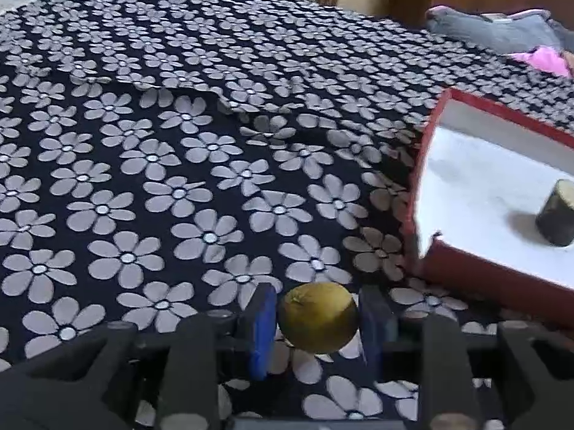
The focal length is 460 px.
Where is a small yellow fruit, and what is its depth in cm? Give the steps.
Location: (318, 313)
Opposite edges: (318, 282), (318, 353)
Size in pixels = 353 - 282 = 71 px
Actual size ~ 2.2 cm
Distance = focal length * actual size / size in pixels = 460 * 2.2 / 71 = 14.3 cm
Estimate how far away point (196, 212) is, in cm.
23.9
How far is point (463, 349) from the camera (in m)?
0.082
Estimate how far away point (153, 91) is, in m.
0.318
